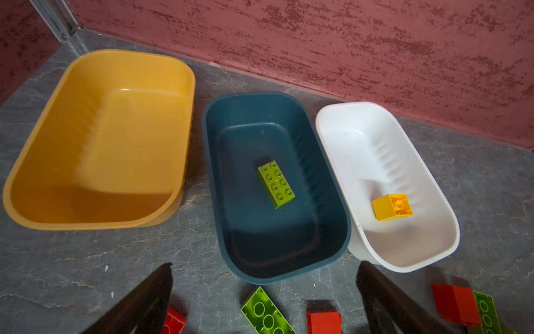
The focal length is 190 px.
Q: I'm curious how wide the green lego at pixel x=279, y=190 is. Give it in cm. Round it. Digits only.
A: 3
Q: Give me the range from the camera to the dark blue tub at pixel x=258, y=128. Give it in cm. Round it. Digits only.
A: 35
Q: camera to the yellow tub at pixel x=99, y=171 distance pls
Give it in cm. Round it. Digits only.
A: 26
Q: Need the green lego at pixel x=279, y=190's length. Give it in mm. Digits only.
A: 63
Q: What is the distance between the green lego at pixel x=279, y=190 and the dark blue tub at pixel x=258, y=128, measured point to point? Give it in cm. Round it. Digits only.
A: 12
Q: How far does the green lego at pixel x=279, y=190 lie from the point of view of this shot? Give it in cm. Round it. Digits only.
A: 28
